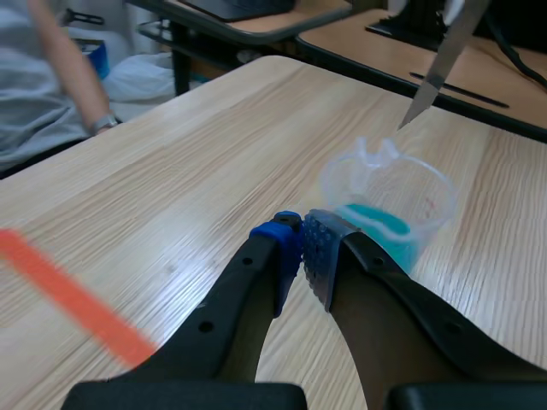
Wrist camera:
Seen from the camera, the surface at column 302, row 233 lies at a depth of 11.7 cm.
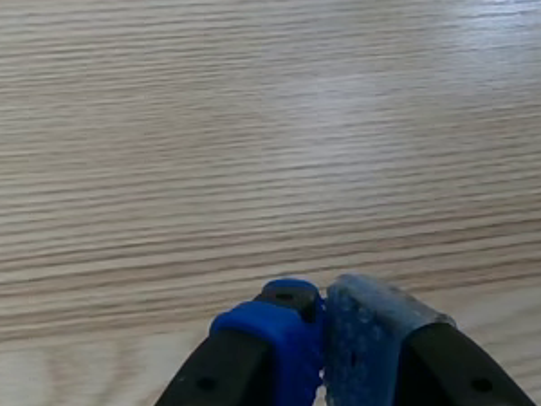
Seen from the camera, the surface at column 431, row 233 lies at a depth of 17.9 cm.
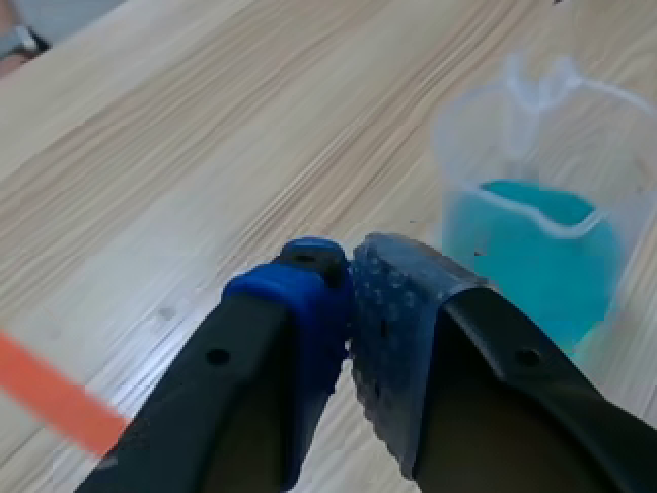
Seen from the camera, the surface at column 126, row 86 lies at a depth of 47.7 cm.
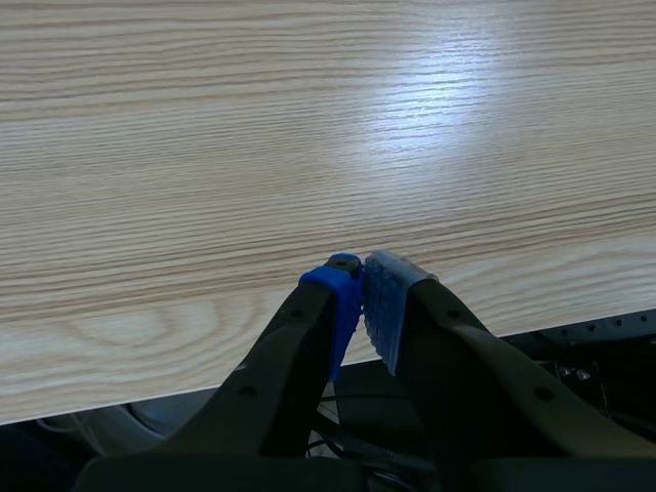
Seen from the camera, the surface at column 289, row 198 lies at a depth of 17.5 cm.
